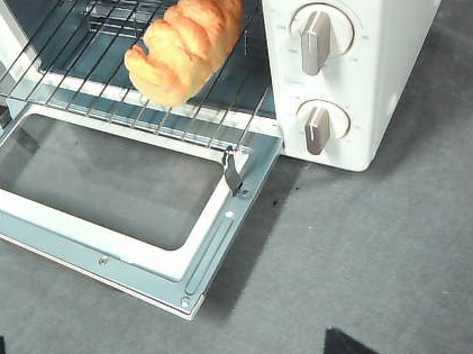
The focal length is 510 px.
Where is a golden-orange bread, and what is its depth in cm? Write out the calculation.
Pixel: (191, 42)
Edge pixels: (163, 17), (220, 68)
Apparent size = √((220 - 163)² + (68 - 17)²) = 76 px
Real size ≈ 5.7 cm
Distance = focal length · real size / apparent size = 510 · 5.7 / 76 = 38.2 cm
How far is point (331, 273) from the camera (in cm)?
37.5
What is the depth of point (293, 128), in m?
0.377
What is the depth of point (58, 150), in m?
0.525
